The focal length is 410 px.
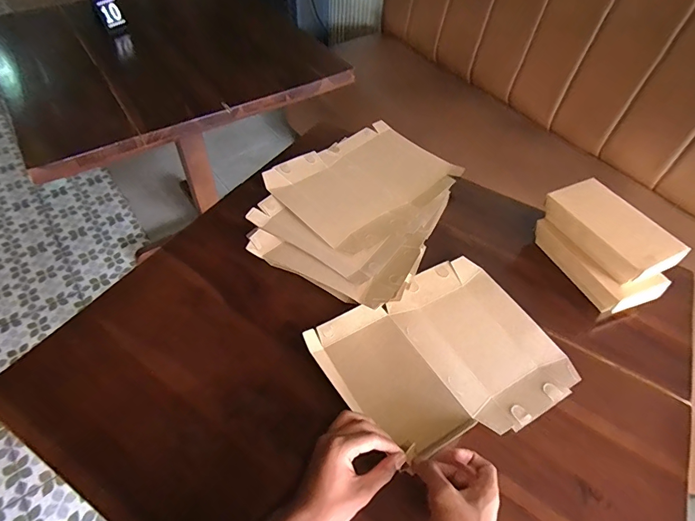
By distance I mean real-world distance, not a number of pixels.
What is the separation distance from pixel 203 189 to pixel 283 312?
3.415ft

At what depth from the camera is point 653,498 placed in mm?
476

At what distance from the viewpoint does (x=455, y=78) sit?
5.461 ft

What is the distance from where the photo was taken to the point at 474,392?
1.750 feet

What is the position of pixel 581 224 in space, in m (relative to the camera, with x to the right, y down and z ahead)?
(0.366, -0.057, 0.636)

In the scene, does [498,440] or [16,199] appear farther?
[16,199]

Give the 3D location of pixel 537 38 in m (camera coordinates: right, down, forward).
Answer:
(0.651, -0.761, 1.396)

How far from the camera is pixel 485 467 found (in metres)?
0.448

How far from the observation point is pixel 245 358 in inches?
21.83

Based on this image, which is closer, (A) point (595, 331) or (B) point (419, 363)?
(B) point (419, 363)

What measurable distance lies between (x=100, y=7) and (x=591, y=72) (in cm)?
143.8

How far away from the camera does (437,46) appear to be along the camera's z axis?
1.660 metres

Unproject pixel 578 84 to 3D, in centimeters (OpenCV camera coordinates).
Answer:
(75.6, -57.7, 133.5)

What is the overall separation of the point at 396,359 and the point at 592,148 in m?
1.185

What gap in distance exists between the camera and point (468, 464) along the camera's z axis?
455 millimetres

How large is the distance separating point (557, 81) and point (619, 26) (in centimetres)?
21.5

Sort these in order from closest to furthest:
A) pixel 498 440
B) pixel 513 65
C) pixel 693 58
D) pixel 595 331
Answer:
pixel 498 440
pixel 595 331
pixel 693 58
pixel 513 65

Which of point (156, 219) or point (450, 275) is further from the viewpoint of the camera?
point (156, 219)

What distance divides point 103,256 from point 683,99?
1.966 meters

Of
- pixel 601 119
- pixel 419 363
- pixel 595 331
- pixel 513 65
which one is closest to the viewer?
pixel 419 363

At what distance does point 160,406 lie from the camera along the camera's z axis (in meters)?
0.510

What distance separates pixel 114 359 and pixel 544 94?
1512mm

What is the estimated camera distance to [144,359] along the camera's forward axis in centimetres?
53.5
